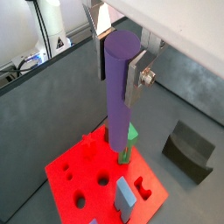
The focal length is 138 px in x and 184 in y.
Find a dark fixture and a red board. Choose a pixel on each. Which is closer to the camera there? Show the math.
Dark fixture: at (190, 151), depth ≈ 44.4 cm
Red board: at (72, 171), depth ≈ 36.2 cm
Depths: 36.2 < 44.4
Closer: red board
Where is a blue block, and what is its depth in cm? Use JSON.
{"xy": [125, 195], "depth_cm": 23.7}
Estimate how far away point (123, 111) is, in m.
0.163
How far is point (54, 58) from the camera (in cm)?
45.6
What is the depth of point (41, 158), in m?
0.389
